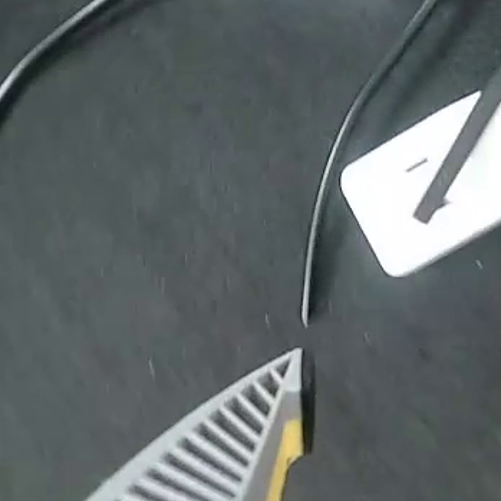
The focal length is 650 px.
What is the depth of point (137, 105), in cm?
19.8
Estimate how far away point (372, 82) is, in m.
0.178
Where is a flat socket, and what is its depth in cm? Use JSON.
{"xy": [457, 191], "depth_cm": 15.6}
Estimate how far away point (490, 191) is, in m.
0.155
